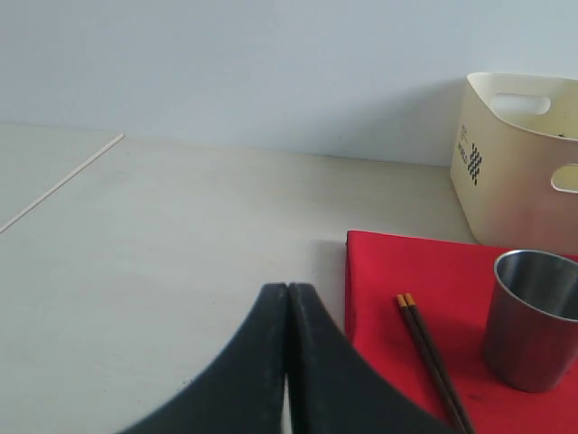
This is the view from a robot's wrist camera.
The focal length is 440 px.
> Which sits in front relative to the camera, point 356,325 or point 238,176?
A: point 238,176
B: point 356,325
B
> Let me know the depth of the dark chopsticks at 434,363.
A: 19.0 cm
B: 33.2 cm
B
> Which of point 368,347 and point 220,183 is the camera farther from?
A: point 220,183
B: point 368,347
A
> Range to point 422,316?
A: 37.6 cm
B: 18.8 cm
A
> Is the camera more than 90 cm away from point 99,153?
A: Yes
B: No
B
> Depth to point 287,331, please.
A: 9.5 cm
B: 6.7 cm
C: 4.7 cm
A
> What is the Euclidean distance between the dark chopsticks at 434,363 and point 238,176?
A: 181.8 cm
B: 63.4 cm
C: 107.3 cm
D: 37.4 cm
D
